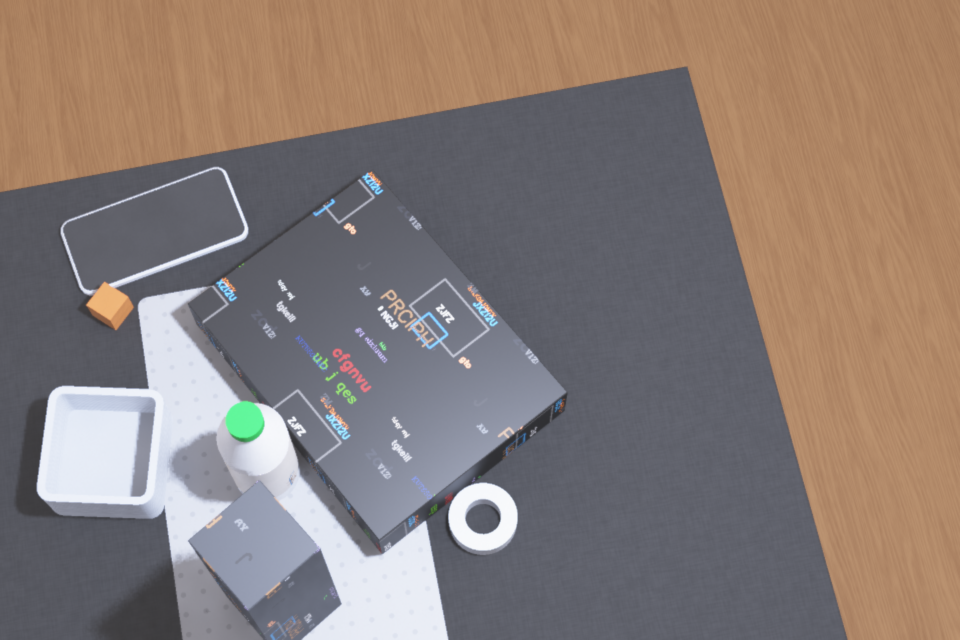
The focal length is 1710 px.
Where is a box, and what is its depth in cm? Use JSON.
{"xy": [267, 566], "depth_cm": 125.1}
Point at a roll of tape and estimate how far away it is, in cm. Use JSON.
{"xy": [495, 501], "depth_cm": 147.4}
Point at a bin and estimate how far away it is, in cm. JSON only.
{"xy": [105, 452], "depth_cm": 150.3}
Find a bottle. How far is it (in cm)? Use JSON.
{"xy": [258, 449], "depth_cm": 137.4}
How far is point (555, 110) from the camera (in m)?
1.63
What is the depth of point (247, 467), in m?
1.39
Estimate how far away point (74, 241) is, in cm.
156.9
